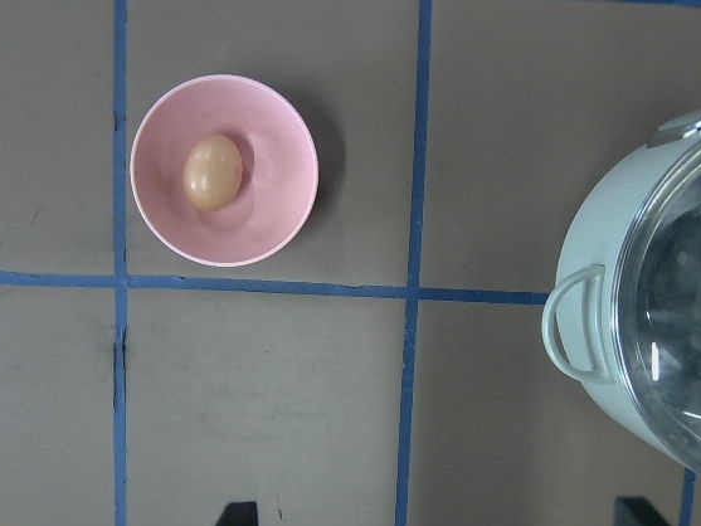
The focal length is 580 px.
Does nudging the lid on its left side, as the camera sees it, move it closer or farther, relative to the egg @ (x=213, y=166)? farther
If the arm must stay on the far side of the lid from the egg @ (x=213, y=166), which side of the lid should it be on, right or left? right
